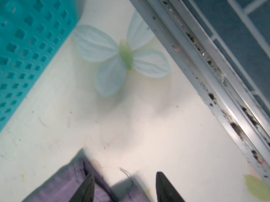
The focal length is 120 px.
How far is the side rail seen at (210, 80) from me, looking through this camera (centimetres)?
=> 18.0 centimetres
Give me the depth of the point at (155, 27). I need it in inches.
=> 6.1 inches
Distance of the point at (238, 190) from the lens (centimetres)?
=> 15.1 centimetres
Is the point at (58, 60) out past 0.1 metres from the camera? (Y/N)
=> Y
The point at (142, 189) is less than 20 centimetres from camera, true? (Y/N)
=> Y
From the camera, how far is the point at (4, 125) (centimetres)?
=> 13.4 centimetres
